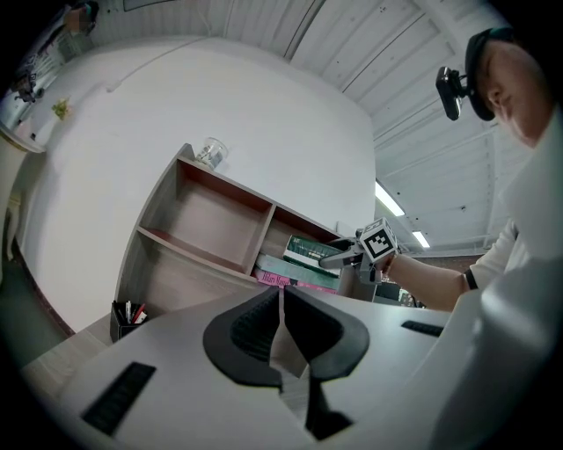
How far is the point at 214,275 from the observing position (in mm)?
385

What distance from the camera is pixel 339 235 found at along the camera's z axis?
17.91 inches

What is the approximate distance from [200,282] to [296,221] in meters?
0.380

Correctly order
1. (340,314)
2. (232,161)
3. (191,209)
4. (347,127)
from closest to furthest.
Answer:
(340,314)
(191,209)
(232,161)
(347,127)

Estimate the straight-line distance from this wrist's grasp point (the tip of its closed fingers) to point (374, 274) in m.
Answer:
0.318

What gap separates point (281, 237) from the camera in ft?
1.639

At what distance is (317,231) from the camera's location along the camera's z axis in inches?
18.94

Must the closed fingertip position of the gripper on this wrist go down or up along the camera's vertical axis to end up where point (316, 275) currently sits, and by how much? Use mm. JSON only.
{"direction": "down", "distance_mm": 92}

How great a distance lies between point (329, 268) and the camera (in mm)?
317

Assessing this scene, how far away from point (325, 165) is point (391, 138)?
155.8 cm

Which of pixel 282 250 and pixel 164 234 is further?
pixel 282 250

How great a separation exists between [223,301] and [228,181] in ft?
1.058

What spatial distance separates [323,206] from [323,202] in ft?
0.071

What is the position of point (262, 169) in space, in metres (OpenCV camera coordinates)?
(-0.076, -0.216, 0.512)

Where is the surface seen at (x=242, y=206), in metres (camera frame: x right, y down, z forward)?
(-0.138, -0.058, 0.456)

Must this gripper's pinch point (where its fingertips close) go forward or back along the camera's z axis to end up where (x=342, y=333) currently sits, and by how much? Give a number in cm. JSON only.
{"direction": "back", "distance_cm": 6.2}

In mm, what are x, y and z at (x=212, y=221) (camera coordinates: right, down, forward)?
(-230, -2, 414)

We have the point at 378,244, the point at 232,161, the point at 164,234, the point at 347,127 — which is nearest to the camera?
the point at 378,244

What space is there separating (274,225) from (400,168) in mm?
2255

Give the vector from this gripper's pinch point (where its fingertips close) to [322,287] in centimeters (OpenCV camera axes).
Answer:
(10.6, 12.9, 22.9)

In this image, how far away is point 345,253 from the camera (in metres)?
0.302

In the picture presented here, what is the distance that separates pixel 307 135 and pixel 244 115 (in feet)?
1.107

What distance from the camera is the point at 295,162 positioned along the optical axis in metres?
0.576

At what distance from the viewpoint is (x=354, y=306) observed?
0.219 ft

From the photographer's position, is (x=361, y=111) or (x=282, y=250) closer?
(x=282, y=250)

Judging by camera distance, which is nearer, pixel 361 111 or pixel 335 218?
pixel 335 218

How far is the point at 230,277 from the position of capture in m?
0.400
